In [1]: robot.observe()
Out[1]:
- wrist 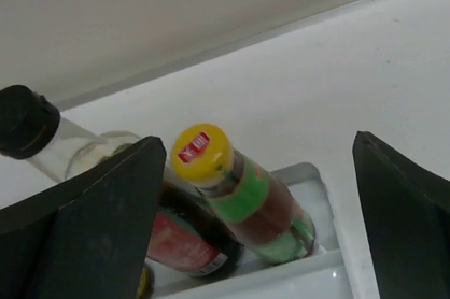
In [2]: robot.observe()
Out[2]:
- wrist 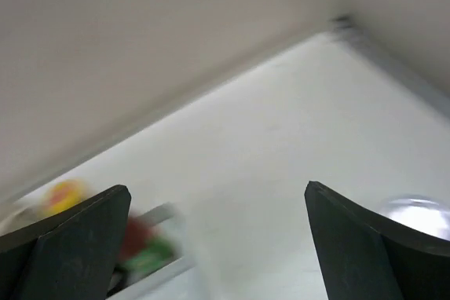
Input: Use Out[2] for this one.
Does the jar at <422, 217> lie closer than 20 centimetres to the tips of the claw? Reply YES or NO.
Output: NO
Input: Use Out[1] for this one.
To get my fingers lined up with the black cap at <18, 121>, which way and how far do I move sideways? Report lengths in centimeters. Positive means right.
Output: -10.8
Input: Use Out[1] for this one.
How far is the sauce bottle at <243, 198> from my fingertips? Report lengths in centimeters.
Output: 10.9
